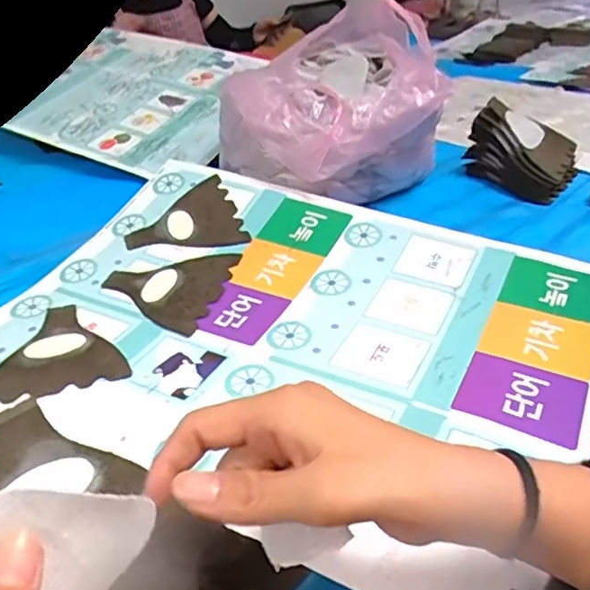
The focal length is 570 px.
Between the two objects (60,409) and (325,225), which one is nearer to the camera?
(60,409)

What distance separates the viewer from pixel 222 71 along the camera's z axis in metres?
1.04

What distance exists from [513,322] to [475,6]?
4.821ft

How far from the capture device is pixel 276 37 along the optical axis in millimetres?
1570

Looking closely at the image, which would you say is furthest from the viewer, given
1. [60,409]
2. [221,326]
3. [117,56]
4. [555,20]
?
[555,20]

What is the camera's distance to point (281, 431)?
0.771ft

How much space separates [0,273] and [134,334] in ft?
0.75

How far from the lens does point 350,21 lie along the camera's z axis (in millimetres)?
821

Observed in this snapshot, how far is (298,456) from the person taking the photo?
0.23 meters

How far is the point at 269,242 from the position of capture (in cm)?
61.1

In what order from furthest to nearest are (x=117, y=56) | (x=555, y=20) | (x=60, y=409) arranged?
(x=555, y=20), (x=117, y=56), (x=60, y=409)

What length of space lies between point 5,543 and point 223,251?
43.8 cm

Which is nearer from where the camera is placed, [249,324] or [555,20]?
[249,324]

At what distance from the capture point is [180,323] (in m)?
0.52

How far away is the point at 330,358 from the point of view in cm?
47.1

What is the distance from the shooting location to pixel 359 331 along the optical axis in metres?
0.50

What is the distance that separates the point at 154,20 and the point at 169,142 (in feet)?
3.01

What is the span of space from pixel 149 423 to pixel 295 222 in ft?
0.97

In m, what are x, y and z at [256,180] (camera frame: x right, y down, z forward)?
(-0.047, -0.139, 0.688)

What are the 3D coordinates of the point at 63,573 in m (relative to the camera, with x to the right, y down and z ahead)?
(-0.082, 0.099, 0.201)

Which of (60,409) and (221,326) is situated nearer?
(60,409)

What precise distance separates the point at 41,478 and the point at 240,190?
1.449 feet

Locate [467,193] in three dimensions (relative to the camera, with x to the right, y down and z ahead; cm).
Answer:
(21.5, -12.7, 70.3)
